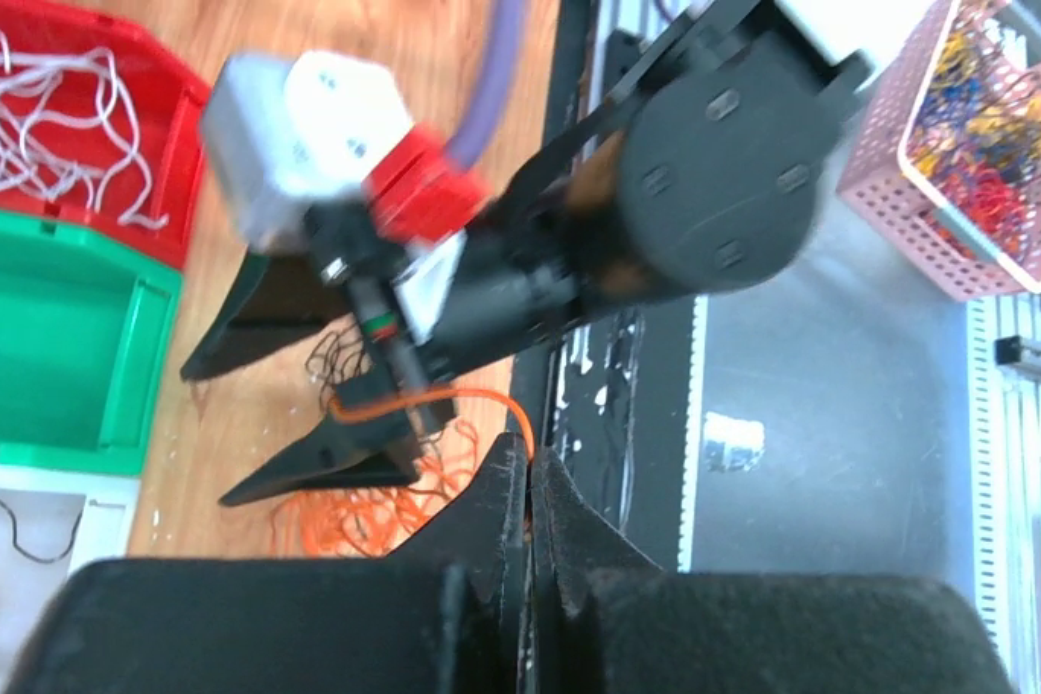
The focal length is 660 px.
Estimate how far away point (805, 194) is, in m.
0.174
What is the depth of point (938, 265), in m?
0.653
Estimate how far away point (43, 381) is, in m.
0.377
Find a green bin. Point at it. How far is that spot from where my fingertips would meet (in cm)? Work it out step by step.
Where the fingertips would meet: at (527, 454), depth ≈ 14.9 cm
Green bin: at (23, 311), depth ≈ 37.9 cm
Forward = object depth - fingertip depth = 37.9 - 14.9 = 23.0 cm
Right of the fingertips ≈ -29.5 cm
Down from the fingertips ≈ -5.4 cm
Total distance = √(forward² + right² + down²) = √(23.0² + (-29.5)² + (-5.4)²) = 37.8 cm
